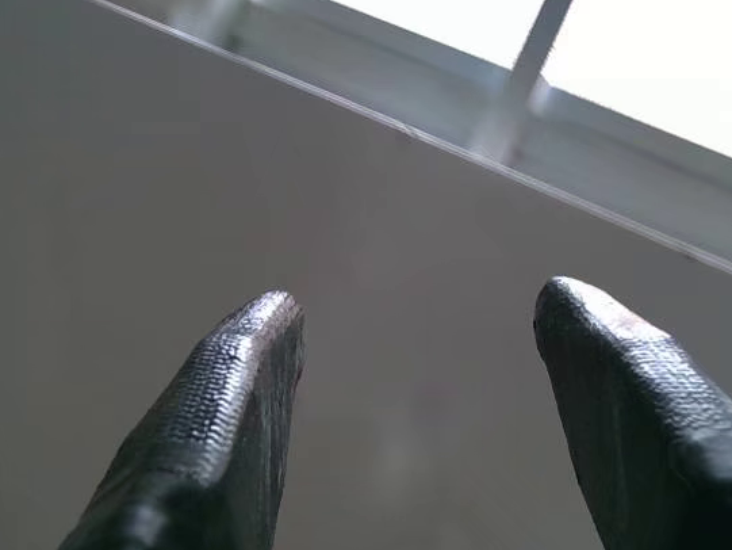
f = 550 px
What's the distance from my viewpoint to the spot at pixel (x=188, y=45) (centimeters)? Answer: roughly 23.9 cm
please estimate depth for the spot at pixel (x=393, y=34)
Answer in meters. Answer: roughly 0.316 m
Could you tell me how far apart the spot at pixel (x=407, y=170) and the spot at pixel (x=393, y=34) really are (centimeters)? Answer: roughly 13.5 cm
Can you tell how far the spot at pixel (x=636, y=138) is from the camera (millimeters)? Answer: roughly 292 mm
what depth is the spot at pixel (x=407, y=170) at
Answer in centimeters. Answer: roughly 22.3 cm
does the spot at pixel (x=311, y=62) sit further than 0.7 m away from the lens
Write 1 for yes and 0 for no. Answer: 0
